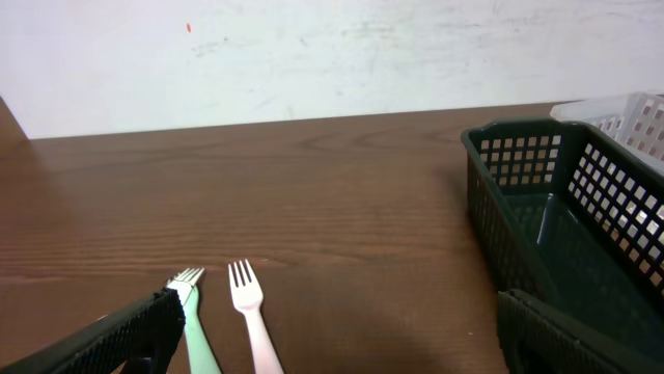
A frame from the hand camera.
If air were blown at the dark basket at (565, 193) from the outside inward toward the photo's middle, which way would the dark basket at (565, 193) be pushed, right or left?
=> Left.
To set a sponge in the opposite half of the image from the part of the dark basket at (565, 193), should the robot put it in the left or right half?
=> Left.
If the white fork at (245, 289) were moved to the opposite side of the gripper, would it then be to the right of the gripper from the camera's view?
=> Yes.
